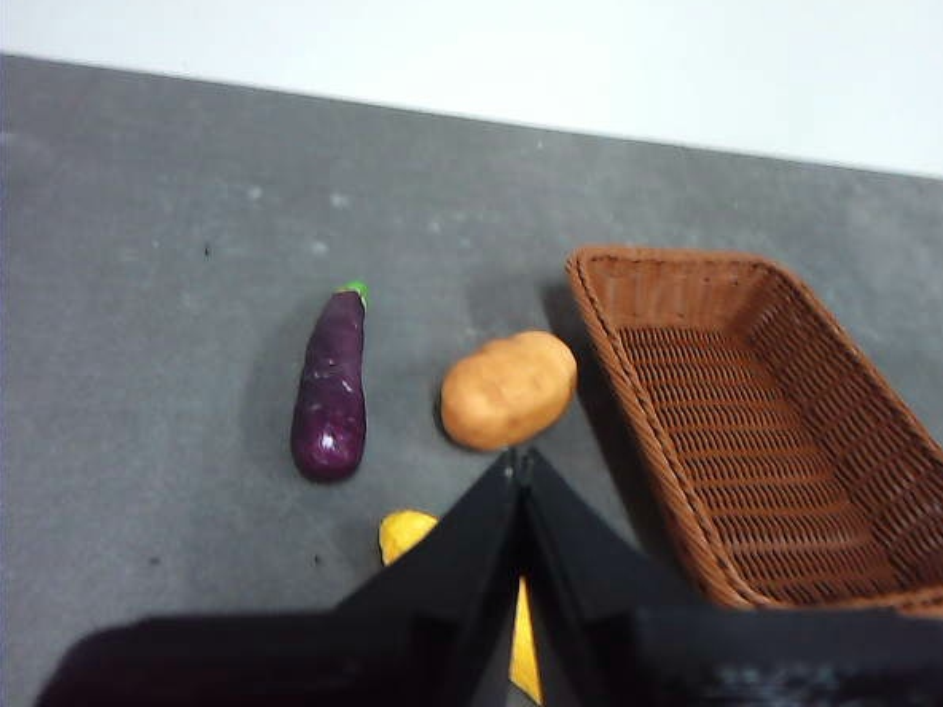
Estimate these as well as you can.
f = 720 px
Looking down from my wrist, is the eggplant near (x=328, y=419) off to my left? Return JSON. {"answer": true}
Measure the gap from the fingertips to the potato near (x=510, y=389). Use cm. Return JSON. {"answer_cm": 27.6}
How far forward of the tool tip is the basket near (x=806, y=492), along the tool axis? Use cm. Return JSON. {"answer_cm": 28.4}
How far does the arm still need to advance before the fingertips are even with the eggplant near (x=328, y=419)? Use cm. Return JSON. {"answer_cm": 22.4}
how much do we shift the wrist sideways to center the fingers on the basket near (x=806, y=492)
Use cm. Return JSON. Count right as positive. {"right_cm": 18.4}
